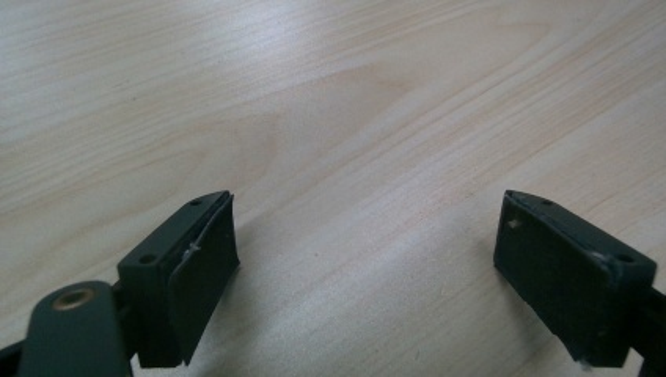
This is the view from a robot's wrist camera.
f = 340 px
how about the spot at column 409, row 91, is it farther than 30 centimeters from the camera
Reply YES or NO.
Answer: NO
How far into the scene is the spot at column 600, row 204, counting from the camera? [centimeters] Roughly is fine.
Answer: Approximately 12 centimeters
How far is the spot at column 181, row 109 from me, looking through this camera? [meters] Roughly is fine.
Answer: Approximately 0.14 meters
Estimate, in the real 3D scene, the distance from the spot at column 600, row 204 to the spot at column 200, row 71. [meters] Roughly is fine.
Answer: Approximately 0.17 meters
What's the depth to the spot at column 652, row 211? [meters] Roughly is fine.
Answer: Approximately 0.12 meters
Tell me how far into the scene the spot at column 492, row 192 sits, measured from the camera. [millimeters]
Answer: Approximately 124 millimeters
